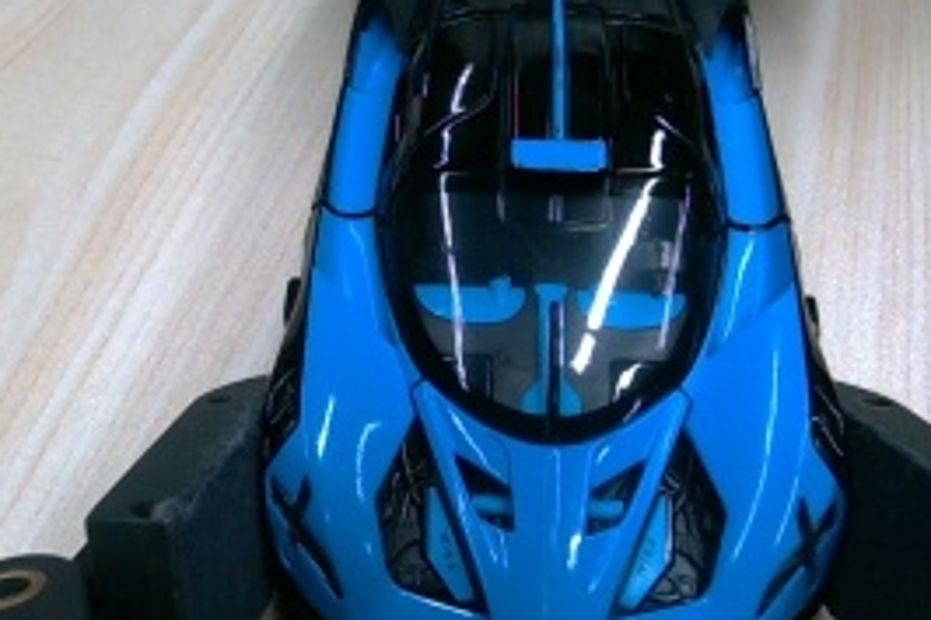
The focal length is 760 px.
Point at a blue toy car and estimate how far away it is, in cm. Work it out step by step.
Location: (554, 495)
Endpoints: (281, 357), (820, 357)
Apparent span = 820 − 281 = 539 px
Actual span ≈ 5.8 cm
Distance from the camera = focal length × actual span / apparent span = 760 × 5.8 / 539 = 8.2 cm
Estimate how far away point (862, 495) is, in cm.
7.7
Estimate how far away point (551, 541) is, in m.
0.07
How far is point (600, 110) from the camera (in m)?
0.09
